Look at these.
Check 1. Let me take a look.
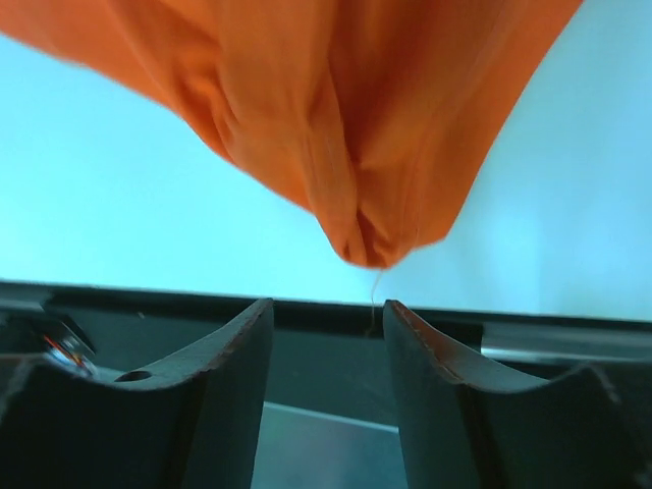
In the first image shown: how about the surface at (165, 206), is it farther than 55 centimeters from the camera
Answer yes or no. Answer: No.
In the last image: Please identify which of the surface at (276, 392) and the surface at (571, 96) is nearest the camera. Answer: The surface at (571, 96).
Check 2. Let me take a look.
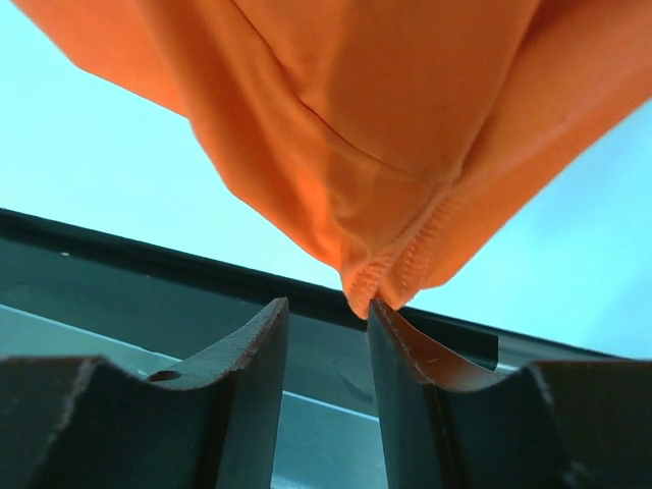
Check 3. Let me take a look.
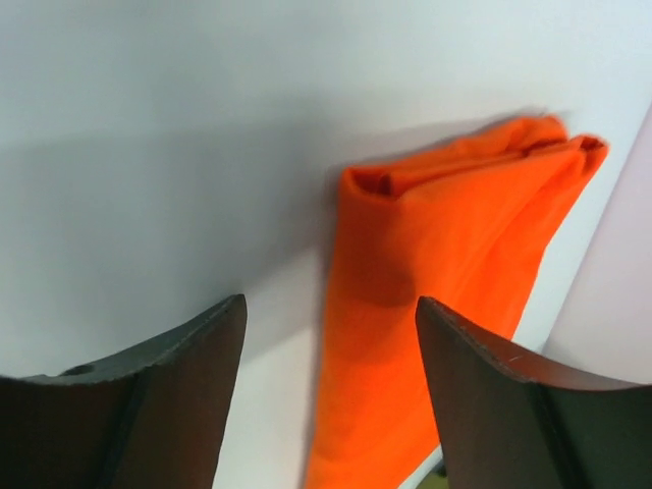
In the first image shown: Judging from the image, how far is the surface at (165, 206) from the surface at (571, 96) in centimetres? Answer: 25.7 centimeters.
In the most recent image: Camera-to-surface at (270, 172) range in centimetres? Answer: 13.7 centimeters.
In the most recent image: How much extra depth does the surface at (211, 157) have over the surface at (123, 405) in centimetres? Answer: 5.8 centimeters.
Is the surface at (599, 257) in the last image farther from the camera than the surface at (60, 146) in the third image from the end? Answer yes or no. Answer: Yes.
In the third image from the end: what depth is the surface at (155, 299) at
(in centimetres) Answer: 37.8 centimeters.
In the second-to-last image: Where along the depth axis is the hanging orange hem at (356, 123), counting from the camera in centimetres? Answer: 12.4 centimeters.
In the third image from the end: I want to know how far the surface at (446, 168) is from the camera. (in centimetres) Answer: 17.2 centimeters.
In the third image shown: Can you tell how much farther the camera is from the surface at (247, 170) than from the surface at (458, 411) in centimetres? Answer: 3.1 centimeters.
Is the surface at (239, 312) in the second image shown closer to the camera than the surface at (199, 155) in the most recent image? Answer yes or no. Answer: No.
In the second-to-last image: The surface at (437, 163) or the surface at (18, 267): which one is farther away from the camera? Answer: The surface at (18, 267).
